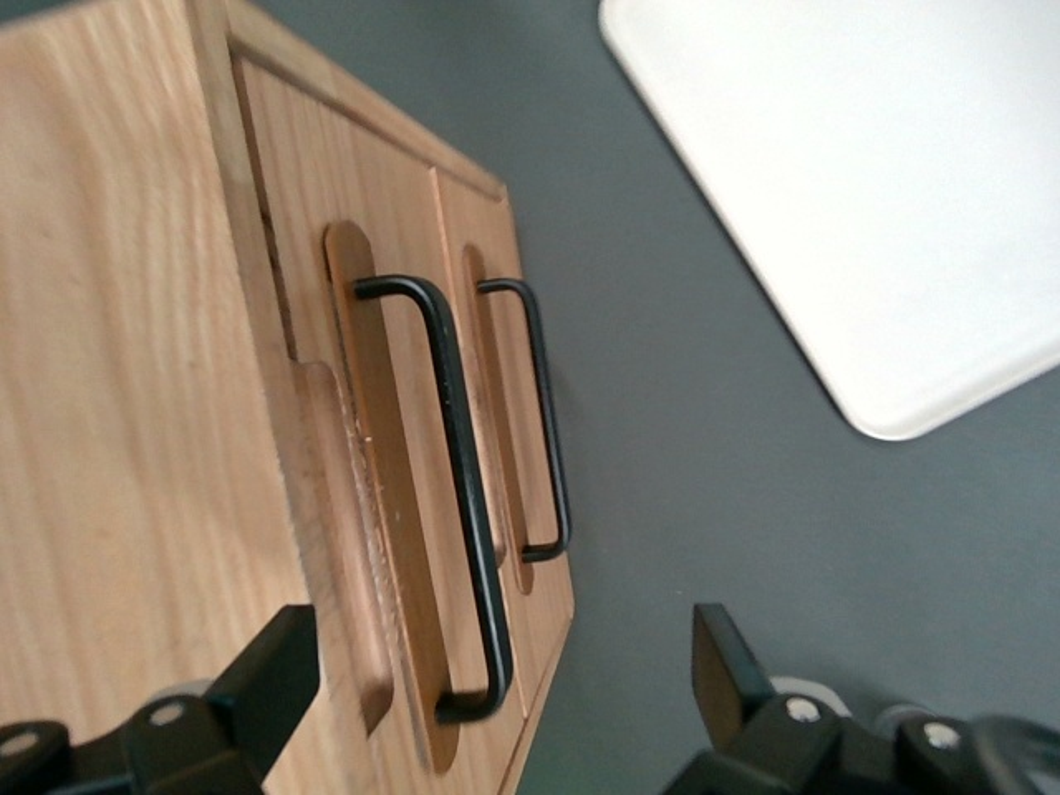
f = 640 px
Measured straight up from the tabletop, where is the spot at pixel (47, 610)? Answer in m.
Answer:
0.339
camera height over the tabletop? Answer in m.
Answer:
0.489
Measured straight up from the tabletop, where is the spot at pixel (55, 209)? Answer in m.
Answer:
0.342
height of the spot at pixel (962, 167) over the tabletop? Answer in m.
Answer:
0.000
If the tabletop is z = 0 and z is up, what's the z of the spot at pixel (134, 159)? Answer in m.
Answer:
0.345
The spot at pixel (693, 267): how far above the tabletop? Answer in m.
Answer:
0.000
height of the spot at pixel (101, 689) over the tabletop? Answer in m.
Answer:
0.341
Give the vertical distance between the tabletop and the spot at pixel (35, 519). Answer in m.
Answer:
0.339
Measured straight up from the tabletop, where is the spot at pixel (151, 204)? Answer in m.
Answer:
0.345
